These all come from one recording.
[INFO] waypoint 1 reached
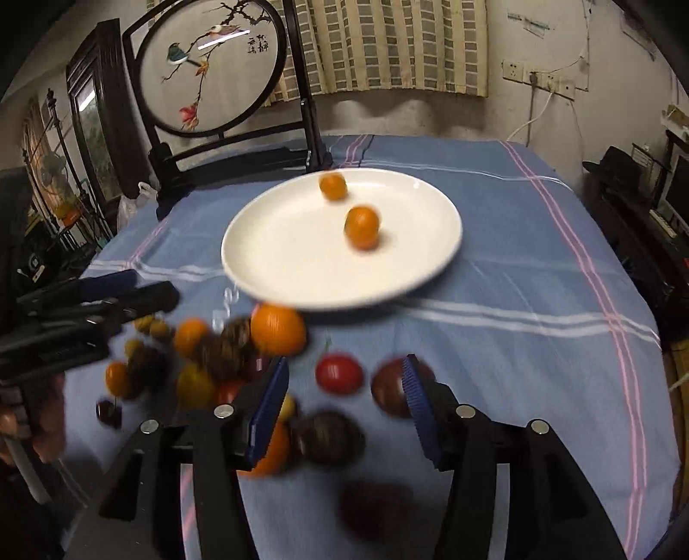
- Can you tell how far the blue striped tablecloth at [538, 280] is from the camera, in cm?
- 21.3 centimeters
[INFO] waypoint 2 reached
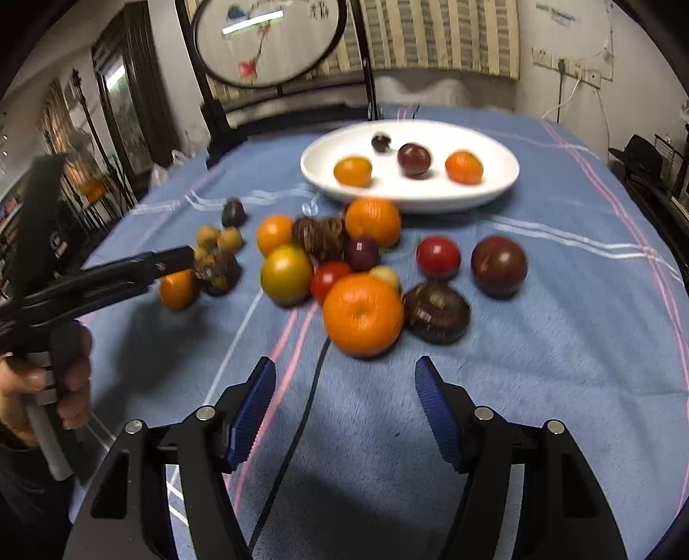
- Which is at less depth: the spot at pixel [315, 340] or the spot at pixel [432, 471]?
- The spot at pixel [432, 471]
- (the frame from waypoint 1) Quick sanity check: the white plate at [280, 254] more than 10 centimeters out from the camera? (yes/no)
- Yes
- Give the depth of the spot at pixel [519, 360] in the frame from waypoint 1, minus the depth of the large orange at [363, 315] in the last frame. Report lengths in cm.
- 3.5 centimeters
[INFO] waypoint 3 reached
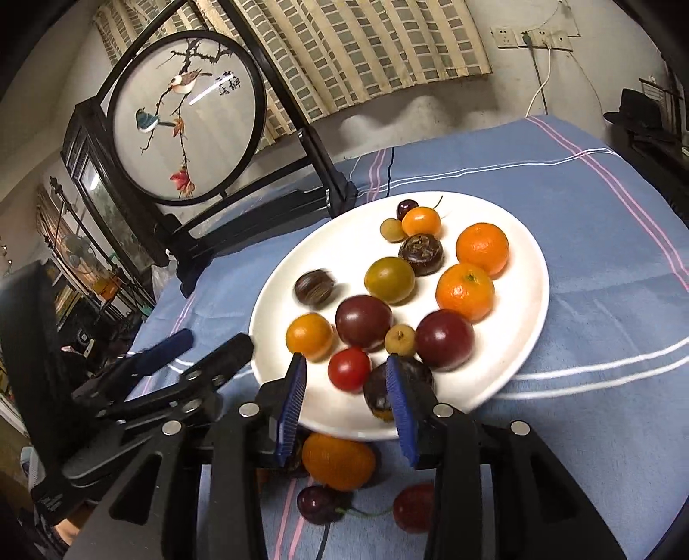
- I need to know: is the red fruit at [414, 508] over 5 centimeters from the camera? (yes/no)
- Yes
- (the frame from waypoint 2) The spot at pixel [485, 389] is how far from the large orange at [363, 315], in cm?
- 8.2 centimeters
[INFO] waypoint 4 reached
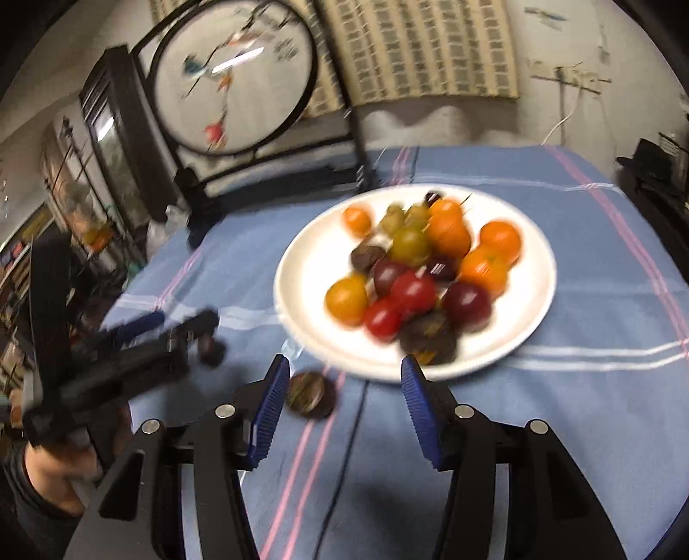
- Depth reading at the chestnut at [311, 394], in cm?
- 16.5 centimeters
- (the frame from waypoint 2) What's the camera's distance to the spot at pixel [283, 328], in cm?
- 17.6 centimeters
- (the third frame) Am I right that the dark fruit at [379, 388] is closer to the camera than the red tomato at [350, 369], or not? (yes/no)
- Yes
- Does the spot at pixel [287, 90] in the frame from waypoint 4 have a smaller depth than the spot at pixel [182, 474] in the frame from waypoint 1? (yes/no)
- No
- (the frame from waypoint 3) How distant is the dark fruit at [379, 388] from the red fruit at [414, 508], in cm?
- 7.2 centimeters
